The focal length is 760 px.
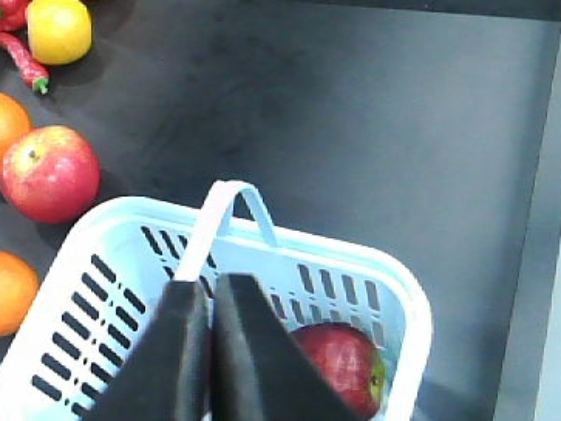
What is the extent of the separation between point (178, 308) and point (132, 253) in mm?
518

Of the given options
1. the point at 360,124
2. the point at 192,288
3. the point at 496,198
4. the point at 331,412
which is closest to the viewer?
the point at 331,412

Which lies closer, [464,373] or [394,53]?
[464,373]

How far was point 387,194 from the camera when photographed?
71.4 cm

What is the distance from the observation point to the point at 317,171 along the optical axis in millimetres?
743

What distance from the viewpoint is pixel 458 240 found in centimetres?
68.0

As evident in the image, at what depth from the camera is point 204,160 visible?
77.9 cm

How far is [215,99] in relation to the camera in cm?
81.6

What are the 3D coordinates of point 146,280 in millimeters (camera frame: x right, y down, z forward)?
(-112, 59, 640)

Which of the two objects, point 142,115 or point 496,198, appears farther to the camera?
point 142,115

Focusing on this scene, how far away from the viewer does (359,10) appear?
0.833 metres

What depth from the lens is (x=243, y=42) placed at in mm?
849

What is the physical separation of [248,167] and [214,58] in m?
0.160

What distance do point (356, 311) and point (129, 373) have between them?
501 mm

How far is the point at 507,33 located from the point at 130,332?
0.468m

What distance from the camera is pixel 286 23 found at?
84.7cm

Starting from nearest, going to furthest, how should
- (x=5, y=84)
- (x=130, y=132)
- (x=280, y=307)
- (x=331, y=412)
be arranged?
1. (x=331, y=412)
2. (x=280, y=307)
3. (x=130, y=132)
4. (x=5, y=84)

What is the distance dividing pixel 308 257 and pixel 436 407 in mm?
168

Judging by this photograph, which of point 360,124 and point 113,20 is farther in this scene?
point 113,20

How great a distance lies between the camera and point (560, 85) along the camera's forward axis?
24.86 inches

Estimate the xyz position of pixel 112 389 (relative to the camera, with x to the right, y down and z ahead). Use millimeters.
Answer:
(-18, 19, 83)

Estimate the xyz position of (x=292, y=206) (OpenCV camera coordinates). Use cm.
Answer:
(1.2, -0.4, 72.9)

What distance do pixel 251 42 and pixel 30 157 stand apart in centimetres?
28.3
